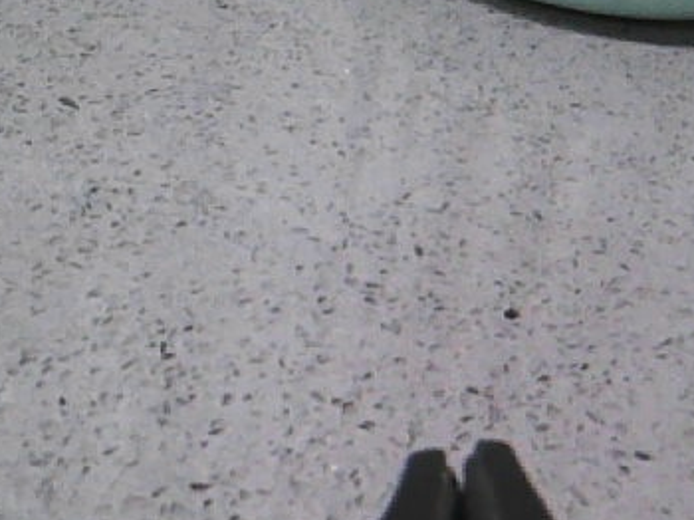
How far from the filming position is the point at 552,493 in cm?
16.9

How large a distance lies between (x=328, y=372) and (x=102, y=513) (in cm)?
4.8

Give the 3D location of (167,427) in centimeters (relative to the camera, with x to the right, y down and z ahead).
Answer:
(-3.1, 3.0, 17.8)

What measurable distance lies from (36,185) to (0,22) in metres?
0.085

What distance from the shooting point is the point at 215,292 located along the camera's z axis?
0.207 m

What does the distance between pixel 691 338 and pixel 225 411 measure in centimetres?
9.8

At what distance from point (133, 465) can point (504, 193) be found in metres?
0.114

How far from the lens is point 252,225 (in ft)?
0.742

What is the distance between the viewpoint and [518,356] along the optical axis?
0.195 meters

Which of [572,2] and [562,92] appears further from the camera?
[572,2]

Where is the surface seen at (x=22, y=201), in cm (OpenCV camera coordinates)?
(-7.1, -1.3, 22.9)

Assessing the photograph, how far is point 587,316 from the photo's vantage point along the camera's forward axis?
0.206 m

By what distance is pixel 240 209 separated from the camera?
0.231m

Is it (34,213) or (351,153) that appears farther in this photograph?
(351,153)

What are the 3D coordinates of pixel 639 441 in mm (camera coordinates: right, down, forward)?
(55, 34, 178)

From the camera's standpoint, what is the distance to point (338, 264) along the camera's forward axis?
21.6 cm

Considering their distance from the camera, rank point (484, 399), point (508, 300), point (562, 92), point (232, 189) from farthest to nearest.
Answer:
point (562, 92) > point (232, 189) > point (508, 300) > point (484, 399)

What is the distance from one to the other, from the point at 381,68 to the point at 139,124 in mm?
73

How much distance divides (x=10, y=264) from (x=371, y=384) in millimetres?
80

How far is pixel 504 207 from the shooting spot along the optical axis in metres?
0.236

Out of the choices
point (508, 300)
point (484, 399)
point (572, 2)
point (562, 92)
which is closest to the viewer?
point (484, 399)

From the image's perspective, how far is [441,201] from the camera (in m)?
0.236

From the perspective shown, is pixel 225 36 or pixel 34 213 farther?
pixel 225 36
